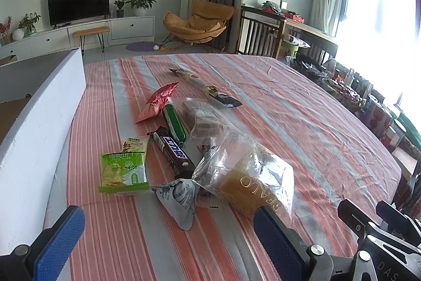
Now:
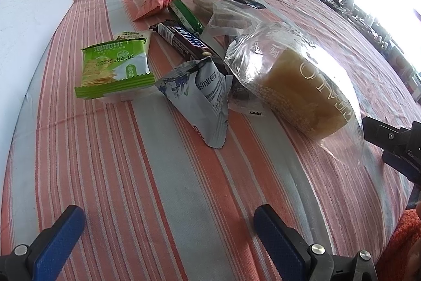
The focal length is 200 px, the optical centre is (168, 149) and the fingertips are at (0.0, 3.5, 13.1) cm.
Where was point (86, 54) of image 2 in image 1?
[104, 159]
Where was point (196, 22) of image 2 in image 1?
[181, 132]
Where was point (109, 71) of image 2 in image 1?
[120, 177]
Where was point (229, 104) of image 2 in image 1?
[197, 201]
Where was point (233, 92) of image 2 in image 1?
[201, 192]
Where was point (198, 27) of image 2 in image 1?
[182, 136]
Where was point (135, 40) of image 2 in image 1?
[137, 152]
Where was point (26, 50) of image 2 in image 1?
[54, 140]
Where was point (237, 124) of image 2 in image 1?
[201, 214]
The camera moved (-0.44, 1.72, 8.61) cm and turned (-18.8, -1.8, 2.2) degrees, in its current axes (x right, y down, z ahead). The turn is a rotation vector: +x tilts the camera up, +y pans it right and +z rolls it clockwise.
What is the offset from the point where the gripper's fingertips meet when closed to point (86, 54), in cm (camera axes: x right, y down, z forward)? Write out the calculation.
Match in image 1: (104, 159)
Lens distortion: too large to triangulate
Estimated depth ≈ 14.0 cm
Right of the camera ≈ -6.7 cm
Down from the camera ≈ -7.7 cm
From the fingertips = (right, down, depth) - fingertips = (-6.7, -7.7, 14.0) - (0.0, 3.5, 13.1) = (-6.7, -11.2, 0.9) cm
Between the fingers? no
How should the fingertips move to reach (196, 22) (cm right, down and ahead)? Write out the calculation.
Match in image 1: (181, 132)
Lens distortion: too large to triangulate
Estimated depth ≈ 17.7 cm
Right of the camera ≈ 3.0 cm
Down from the camera ≈ -13.2 cm
From the fingertips = (right, down, depth) - fingertips = (3.0, -13.2, 17.7) - (0.0, 3.5, 13.1) = (3.0, -16.7, 4.6) cm
Between the fingers? no
